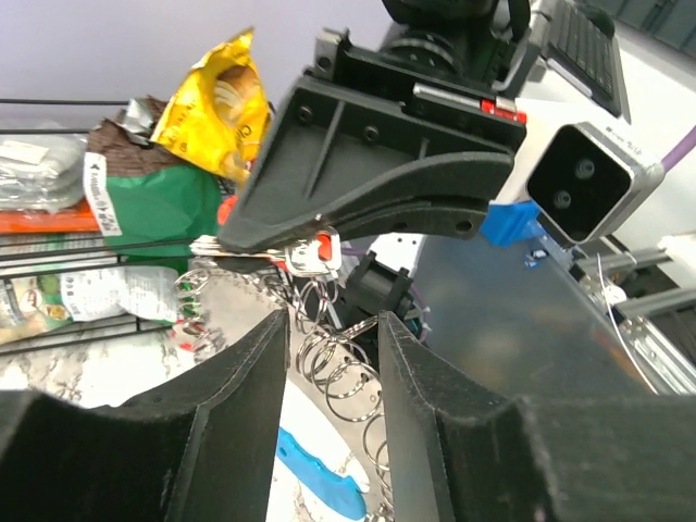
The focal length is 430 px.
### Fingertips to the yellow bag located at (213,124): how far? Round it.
0.37 metres

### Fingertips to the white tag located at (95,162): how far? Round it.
0.37 metres

